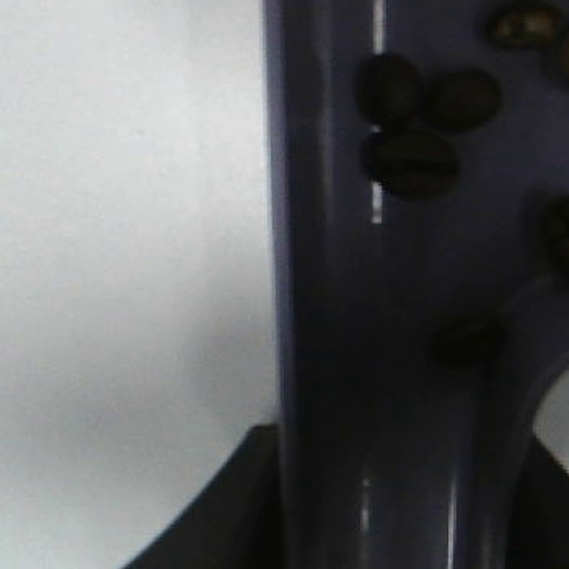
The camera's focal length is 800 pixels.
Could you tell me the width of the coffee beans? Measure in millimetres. about 12 mm
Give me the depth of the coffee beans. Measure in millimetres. about 122 mm
